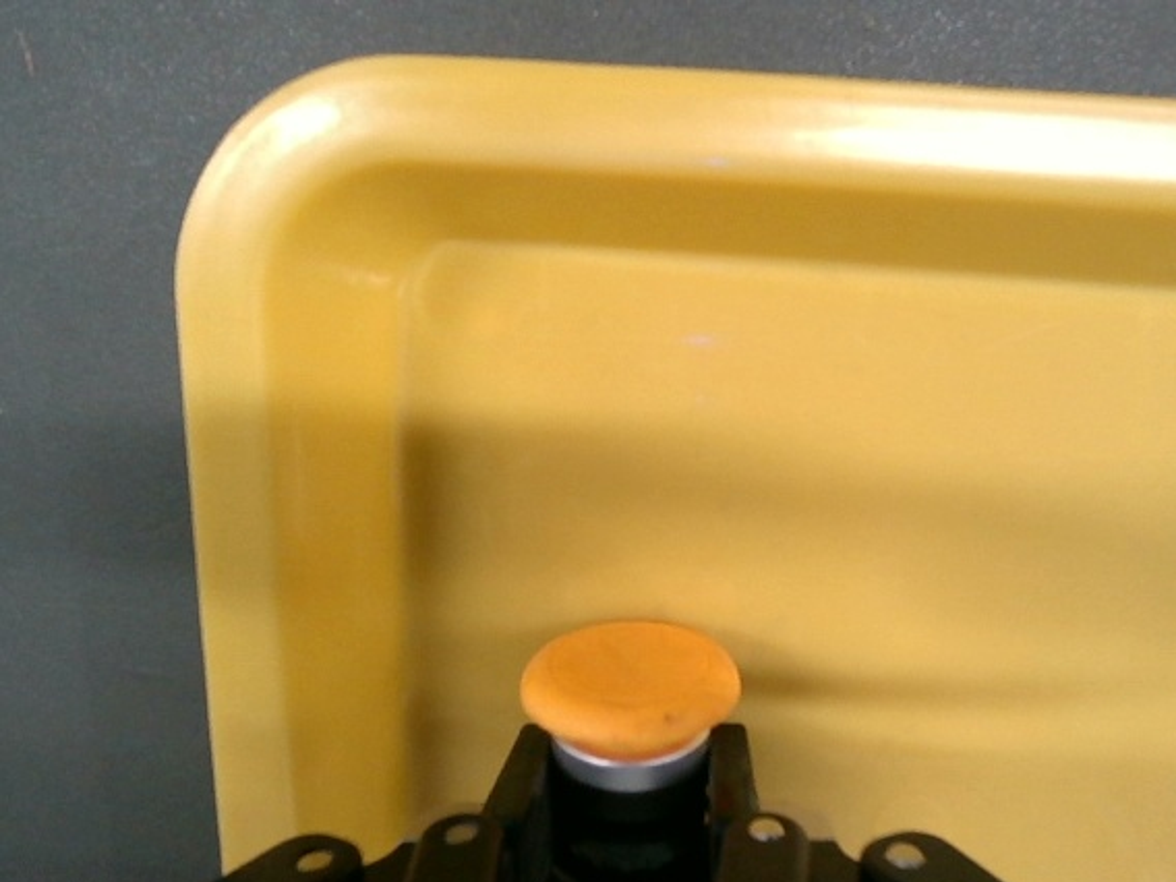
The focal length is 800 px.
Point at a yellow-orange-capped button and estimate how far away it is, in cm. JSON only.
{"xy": [628, 692], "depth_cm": 14.1}
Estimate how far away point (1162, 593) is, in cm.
15.5
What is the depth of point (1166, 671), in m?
0.159
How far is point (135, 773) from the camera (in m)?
0.181
